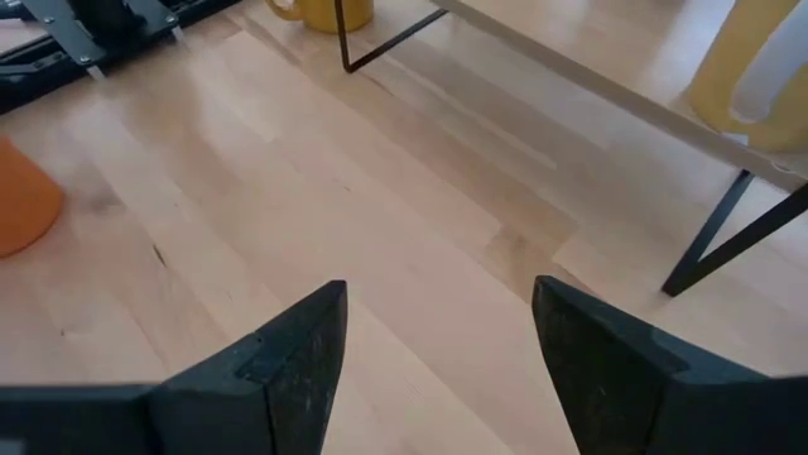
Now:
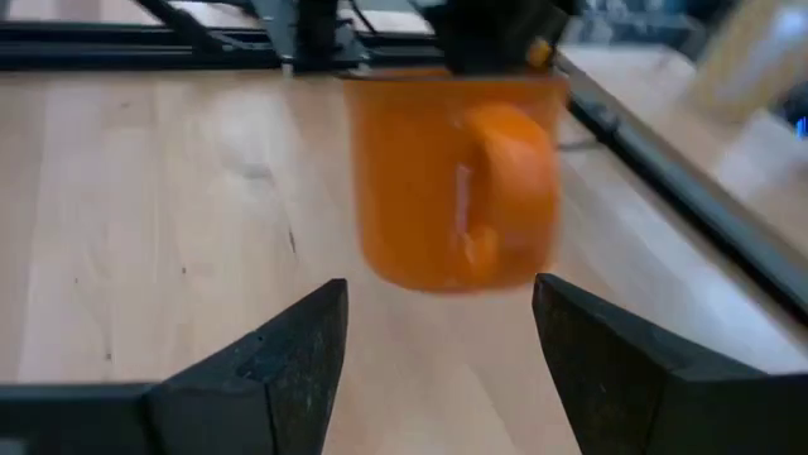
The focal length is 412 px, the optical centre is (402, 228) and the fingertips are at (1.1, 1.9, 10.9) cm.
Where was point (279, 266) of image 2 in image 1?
[156, 288]
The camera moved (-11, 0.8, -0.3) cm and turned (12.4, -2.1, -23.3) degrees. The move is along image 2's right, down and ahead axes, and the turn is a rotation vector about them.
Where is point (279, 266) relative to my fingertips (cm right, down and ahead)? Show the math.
Same point in image 1: (156, 288)
Lens distortion: small
Without the rotation = (156, 288) rotated by (-12.4, 2.1, 23.3) degrees = (148, 276)
Disparity in x = 148 − 279 = -131 px
Pixels from centre = 148 − 402 = -254 px
Depth = (focal length × move right − pixels from centre × move ahead) ÷ disparity = (412 × (-11) − (-254) × (-0.3)) ÷ (-131) = (-4532 − 76.2) ÷ (-131) = -4608.2 ÷ (-131) = 35.2 cm
Right of the camera = (x − centre x) × depth ÷ focal length = (279 − 402) × 35.2 ÷ 412 = -10.5 cm
Down from the camera = (y − centre y) × depth ÷ focal length = (266 − 228) × 35.2 ÷ 412 = 3.2 cm
Offset = (right, down, depth) − fingertips = (-10.5, 3.2, 35.2) − (1.1, 1.9, 10.9) = (-11.6, 1.3, 24.3) cm
If I closed now, would that point be between the fingertips? no
